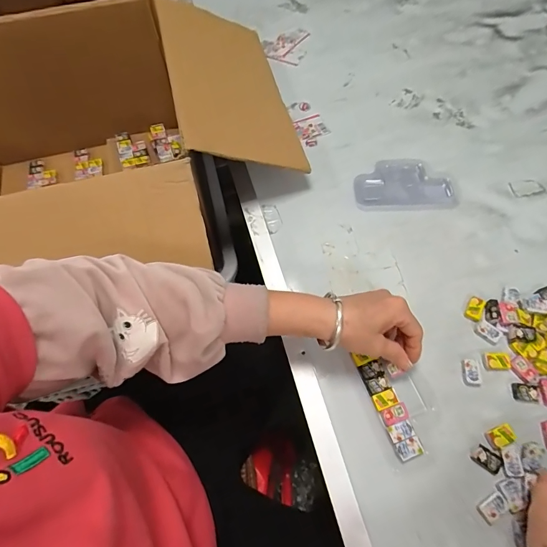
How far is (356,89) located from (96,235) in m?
0.467

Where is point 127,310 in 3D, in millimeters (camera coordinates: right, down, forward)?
(-118, 30, 297)

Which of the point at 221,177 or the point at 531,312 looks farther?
the point at 221,177

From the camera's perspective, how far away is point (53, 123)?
690 millimetres

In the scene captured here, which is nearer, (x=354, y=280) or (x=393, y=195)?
(x=354, y=280)

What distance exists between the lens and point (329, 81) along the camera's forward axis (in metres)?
0.612

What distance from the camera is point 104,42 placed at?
0.578 meters

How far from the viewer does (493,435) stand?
1.237 feet

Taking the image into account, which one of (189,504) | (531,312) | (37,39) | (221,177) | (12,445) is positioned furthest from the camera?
(221,177)

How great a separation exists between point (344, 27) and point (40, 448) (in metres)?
0.768

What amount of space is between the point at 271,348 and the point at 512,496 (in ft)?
0.954

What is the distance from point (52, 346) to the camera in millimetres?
240

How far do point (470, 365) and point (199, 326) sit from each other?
300 millimetres

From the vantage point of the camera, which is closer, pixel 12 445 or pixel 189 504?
pixel 12 445

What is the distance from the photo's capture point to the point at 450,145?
54.5 centimetres

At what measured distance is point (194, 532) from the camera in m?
0.337

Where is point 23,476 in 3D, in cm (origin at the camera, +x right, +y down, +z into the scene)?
(-13.3, 10.8, 19.6)

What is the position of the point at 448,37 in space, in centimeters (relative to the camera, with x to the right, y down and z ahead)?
(31.2, -42.1, 65.8)

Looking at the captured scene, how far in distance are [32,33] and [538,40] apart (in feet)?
2.713

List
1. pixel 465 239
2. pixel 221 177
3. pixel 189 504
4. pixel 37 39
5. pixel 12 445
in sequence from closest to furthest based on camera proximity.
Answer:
pixel 12 445 < pixel 189 504 < pixel 465 239 < pixel 37 39 < pixel 221 177

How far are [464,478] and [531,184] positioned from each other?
15.74 inches

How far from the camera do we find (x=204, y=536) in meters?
0.348

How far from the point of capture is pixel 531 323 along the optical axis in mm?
423
